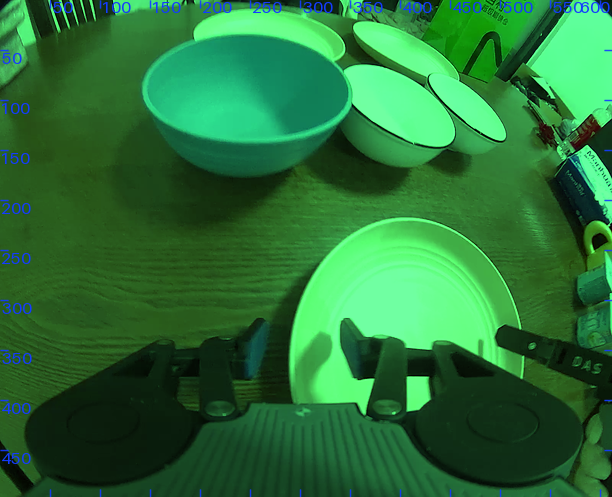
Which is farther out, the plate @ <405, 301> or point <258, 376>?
the plate @ <405, 301>
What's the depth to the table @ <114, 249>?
171 millimeters
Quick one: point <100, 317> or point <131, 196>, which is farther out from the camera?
point <131, 196>
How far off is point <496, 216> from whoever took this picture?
276 millimeters
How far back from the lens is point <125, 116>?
218 millimeters
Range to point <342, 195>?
230 millimeters
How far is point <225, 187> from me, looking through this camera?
209 millimeters
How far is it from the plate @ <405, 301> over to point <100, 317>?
213 millimeters
